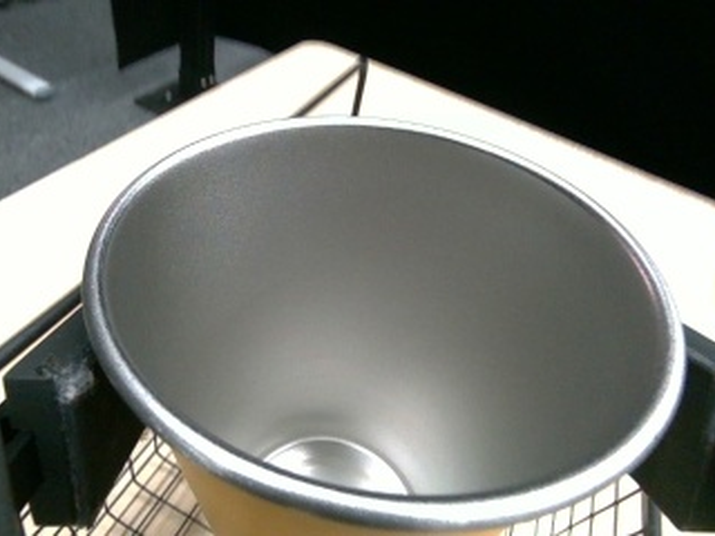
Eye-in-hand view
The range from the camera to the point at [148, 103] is 152 centimeters.
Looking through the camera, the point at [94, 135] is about 134 centimeters away.
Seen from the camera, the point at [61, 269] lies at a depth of 24 centimeters.
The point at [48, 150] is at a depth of 125 centimeters.
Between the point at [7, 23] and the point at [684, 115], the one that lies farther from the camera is the point at [7, 23].
